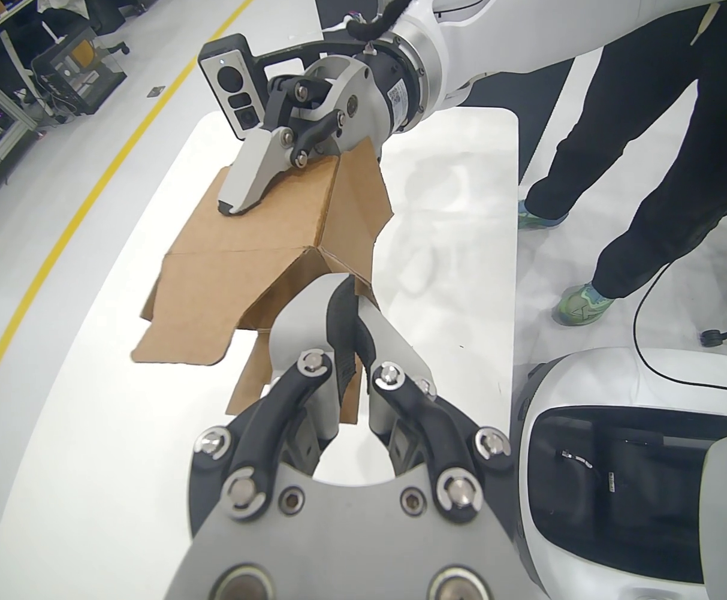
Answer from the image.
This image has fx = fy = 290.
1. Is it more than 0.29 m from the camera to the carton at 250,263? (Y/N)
N
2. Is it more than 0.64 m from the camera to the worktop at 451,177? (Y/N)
N
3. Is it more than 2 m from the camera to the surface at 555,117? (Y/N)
N
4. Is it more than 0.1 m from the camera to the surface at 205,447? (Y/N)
N
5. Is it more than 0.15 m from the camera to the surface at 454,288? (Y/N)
Y
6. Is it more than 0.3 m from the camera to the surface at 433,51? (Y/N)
N
